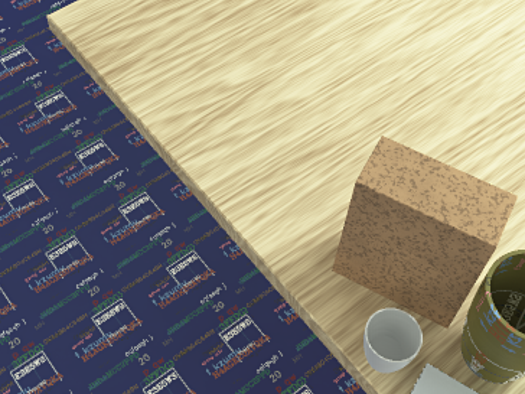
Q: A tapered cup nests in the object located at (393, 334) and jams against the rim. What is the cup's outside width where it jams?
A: about 5.2 centimetres
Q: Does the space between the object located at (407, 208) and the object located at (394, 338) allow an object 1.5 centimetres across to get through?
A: yes
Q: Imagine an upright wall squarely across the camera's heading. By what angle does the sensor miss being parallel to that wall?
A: about 58°
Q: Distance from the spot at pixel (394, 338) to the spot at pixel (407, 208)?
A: about 17.4 centimetres
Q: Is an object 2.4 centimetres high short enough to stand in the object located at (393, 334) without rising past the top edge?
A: yes
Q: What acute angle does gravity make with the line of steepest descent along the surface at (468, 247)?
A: about 0°
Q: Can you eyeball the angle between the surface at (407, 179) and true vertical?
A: about 90°
